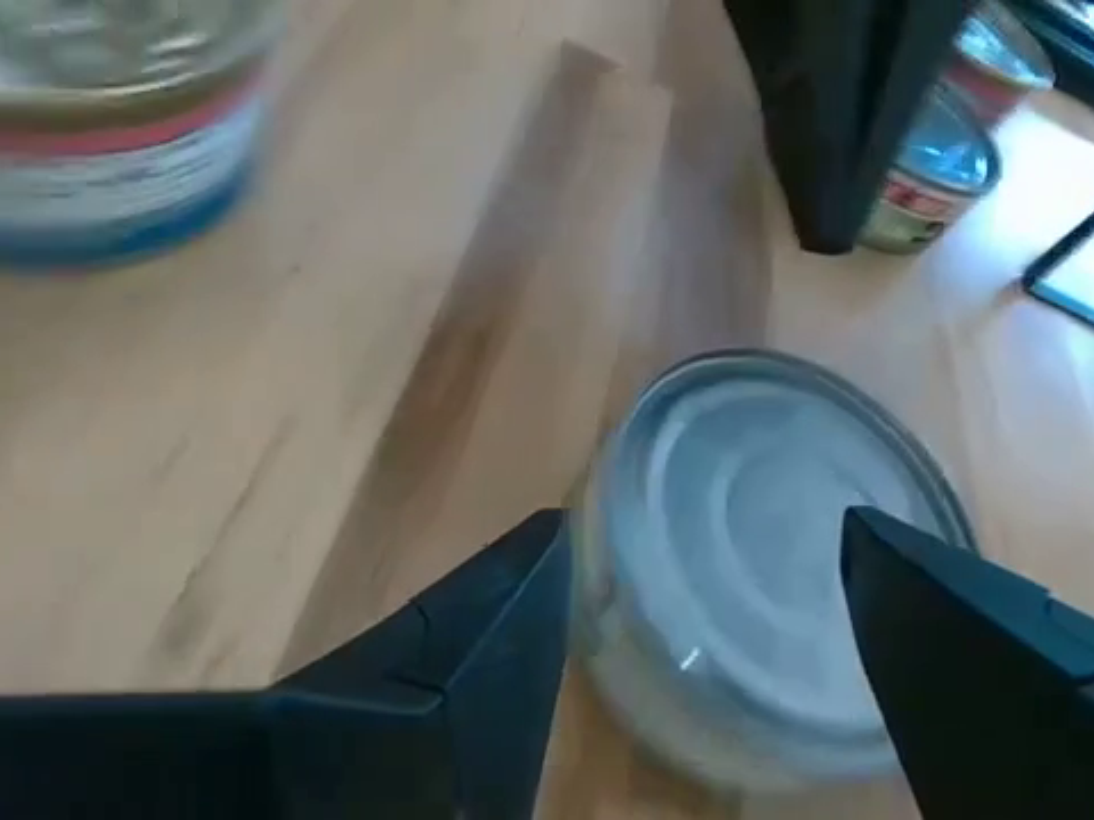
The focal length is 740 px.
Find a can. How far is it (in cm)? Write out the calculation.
Location: (760, 536)
Edges: (693, 773), (822, 367)
Size in the image = sqrt((822 - 693)^2 + (773 - 367)^2) = 426 px
Actual size: about 8.7 cm
Distance = focal length * actual size / size in the image = 740 * 8.7 / 426 = 15.1 cm
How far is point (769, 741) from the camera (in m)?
0.120
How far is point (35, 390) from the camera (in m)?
0.128
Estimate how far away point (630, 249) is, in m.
0.213
